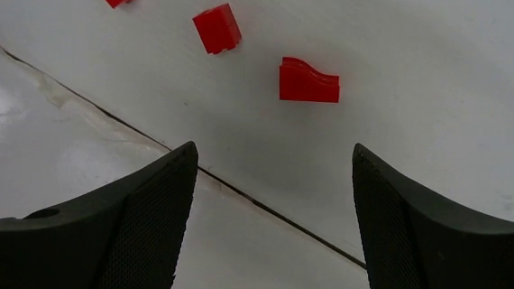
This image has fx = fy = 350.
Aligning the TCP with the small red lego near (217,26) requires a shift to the left.
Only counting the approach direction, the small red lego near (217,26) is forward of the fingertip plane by 63 mm.
